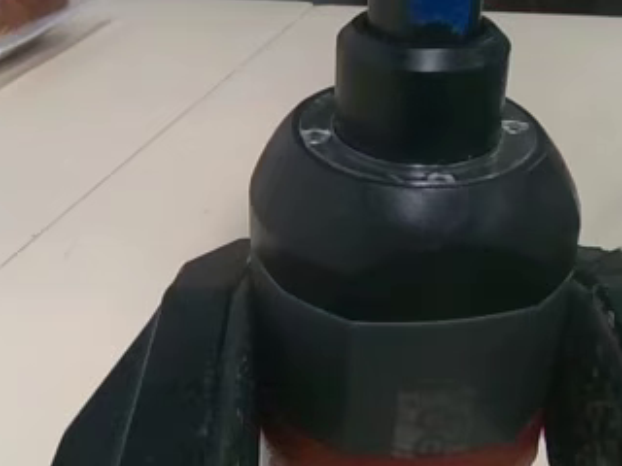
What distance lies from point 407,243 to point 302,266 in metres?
0.010

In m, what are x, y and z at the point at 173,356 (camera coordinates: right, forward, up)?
(-0.012, 0.070, -0.011)

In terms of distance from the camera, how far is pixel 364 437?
3.03 inches

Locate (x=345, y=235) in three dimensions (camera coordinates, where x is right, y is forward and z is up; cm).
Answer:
(0.3, 6.9, 0.0)

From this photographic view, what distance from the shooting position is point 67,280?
32.0 centimetres

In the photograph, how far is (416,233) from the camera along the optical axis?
0.068 metres

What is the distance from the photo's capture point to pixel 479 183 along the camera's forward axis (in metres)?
0.069

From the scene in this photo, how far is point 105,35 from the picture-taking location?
0.561 meters

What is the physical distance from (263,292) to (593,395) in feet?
0.110

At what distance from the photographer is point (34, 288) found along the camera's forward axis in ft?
1.041

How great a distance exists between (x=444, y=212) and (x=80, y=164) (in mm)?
369

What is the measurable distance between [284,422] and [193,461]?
0.84 inches

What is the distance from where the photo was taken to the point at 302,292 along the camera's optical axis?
0.239 feet

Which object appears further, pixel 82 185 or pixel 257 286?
pixel 82 185

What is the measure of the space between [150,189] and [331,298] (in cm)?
32.4

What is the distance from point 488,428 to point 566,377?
1.1cm

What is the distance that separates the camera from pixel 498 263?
68mm

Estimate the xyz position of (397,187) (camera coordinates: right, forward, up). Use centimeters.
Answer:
(0.8, 6.9, 0.4)

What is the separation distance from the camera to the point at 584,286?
0.254 feet

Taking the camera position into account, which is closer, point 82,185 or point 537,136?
point 537,136
